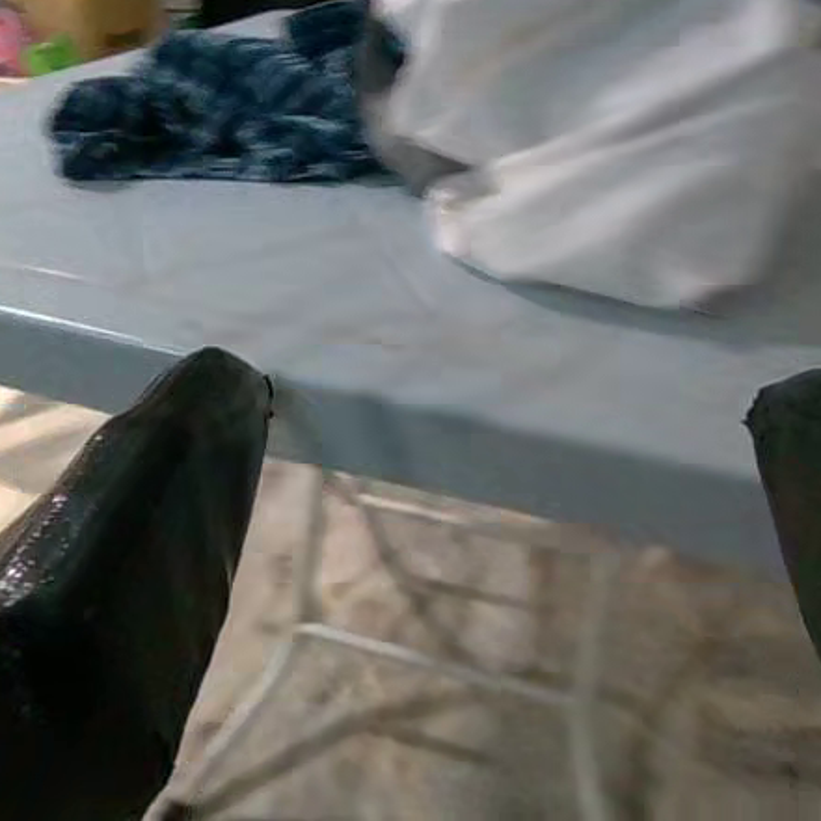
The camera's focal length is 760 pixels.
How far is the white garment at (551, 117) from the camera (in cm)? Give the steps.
True size ≈ 18.7 cm
Endpoints: (390, 117), (803, 117)
Apparent size = 803 - 390 = 413 px
Distance = focal length × true size / apparent size = 760 × 18.7 / 413 = 34.4 cm
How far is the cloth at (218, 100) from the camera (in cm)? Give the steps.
True size ≈ 16.3 cm
Endpoints: (53, 116), (352, 88)
Apparent size = √((352 - 53)² + (116 - 88)²) = 300 px
Distance = focal length × true size / apparent size = 760 × 16.3 / 300 = 41.3 cm
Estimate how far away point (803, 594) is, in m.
0.088
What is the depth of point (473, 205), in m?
0.341
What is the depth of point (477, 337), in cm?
28.7
